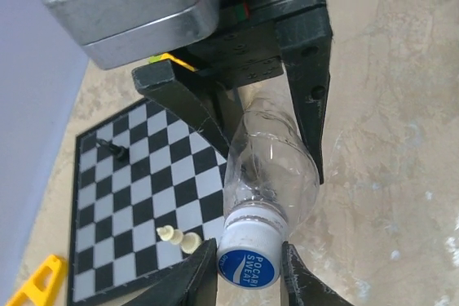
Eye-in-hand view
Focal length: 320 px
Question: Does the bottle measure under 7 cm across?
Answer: Yes.

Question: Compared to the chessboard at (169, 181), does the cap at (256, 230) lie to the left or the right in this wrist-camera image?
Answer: Right.

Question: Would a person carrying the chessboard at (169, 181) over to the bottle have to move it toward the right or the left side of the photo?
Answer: Right.

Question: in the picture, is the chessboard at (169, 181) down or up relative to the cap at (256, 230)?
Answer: Up.

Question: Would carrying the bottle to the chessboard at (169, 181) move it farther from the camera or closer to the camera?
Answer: Farther.

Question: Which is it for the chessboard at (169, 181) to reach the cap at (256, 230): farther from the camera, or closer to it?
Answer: Closer.

